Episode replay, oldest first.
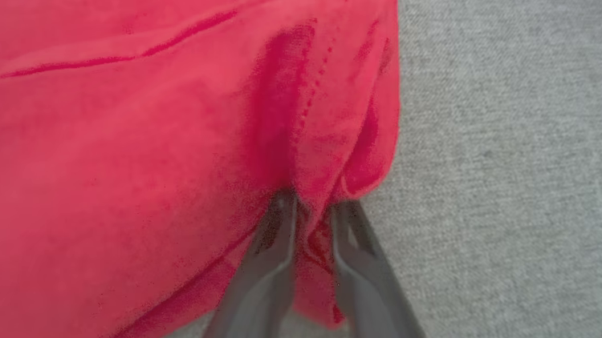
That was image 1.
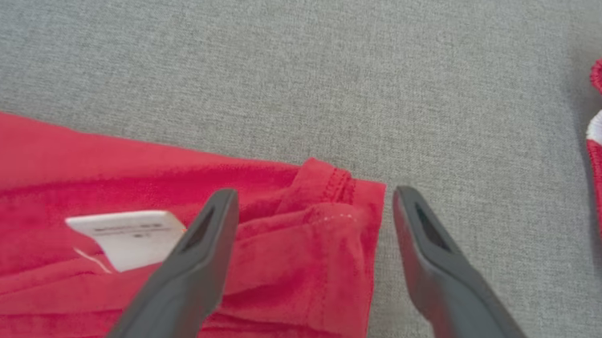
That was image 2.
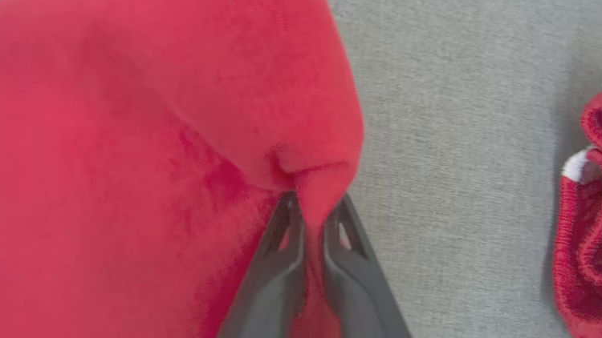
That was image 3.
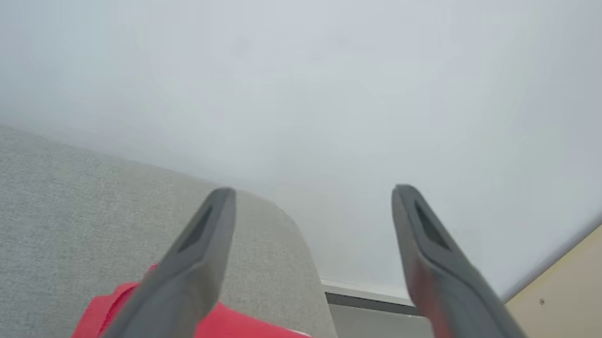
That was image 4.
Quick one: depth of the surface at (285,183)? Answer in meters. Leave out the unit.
0.643
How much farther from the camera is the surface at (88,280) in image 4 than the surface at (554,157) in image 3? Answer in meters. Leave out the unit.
0.078
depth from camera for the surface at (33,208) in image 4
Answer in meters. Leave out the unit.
0.314
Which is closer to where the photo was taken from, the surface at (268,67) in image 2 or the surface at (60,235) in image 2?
surface at (60,235) in image 2
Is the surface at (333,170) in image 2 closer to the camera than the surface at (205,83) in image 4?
Yep
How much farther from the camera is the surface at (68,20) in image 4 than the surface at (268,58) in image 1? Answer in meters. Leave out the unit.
0.372
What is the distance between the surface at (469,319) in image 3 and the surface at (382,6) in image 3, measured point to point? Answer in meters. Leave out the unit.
0.168
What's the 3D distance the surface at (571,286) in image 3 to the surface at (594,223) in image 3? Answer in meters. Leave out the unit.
0.035
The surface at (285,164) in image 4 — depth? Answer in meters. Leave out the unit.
0.623
